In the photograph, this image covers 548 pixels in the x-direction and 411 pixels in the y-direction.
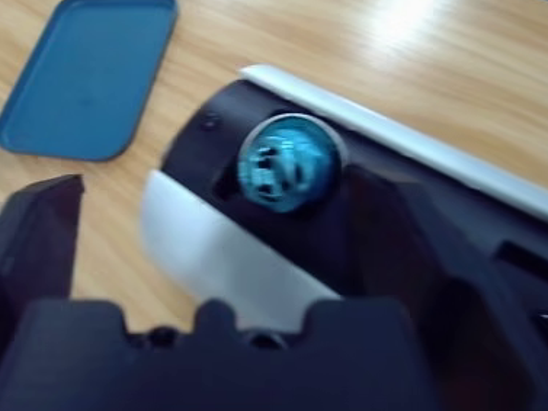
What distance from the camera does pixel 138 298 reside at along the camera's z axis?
355mm

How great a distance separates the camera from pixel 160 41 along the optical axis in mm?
477

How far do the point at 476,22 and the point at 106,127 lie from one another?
377 millimetres

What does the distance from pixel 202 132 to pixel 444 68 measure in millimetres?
336

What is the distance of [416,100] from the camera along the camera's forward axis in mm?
407

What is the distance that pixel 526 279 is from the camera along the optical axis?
12.2cm

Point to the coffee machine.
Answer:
(419, 222)

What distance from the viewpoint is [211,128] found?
152 mm

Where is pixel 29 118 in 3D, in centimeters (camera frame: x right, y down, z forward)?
(-27.3, -9.8, 45.2)

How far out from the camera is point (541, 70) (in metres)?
0.406

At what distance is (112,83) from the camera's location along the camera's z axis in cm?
45.9

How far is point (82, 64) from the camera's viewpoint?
18.76 inches

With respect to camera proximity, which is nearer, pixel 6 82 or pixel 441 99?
pixel 441 99

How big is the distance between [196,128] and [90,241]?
27.6 centimetres

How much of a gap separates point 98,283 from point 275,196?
0.295 meters

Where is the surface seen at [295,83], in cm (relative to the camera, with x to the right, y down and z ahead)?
(0.8, -4.6, 16.5)

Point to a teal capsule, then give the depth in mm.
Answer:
(288,161), 122 mm

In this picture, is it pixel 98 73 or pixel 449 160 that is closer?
pixel 449 160

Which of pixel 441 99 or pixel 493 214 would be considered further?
pixel 441 99
